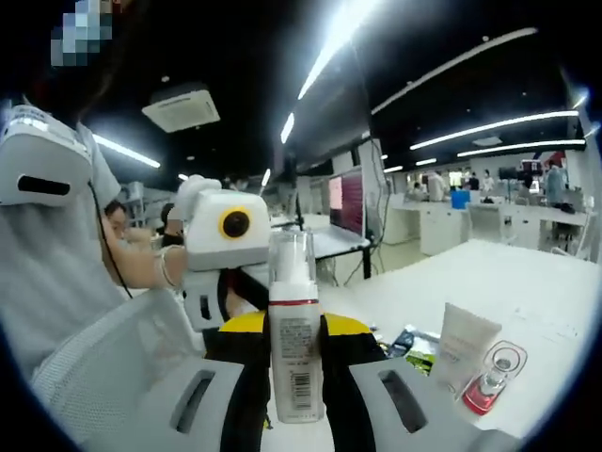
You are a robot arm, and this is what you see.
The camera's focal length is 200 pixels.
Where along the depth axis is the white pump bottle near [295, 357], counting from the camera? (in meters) Around 0.093 m
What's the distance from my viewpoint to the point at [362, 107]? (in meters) Around 0.422 m
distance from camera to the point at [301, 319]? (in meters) Around 0.100 m
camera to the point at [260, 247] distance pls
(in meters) Around 0.172 m
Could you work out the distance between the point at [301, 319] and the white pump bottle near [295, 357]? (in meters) Around 0.022 m
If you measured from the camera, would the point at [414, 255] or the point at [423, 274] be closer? The point at [423, 274]
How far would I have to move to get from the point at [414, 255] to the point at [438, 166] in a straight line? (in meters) Around 3.134 m
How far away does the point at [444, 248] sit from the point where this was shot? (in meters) Around 2.209 m
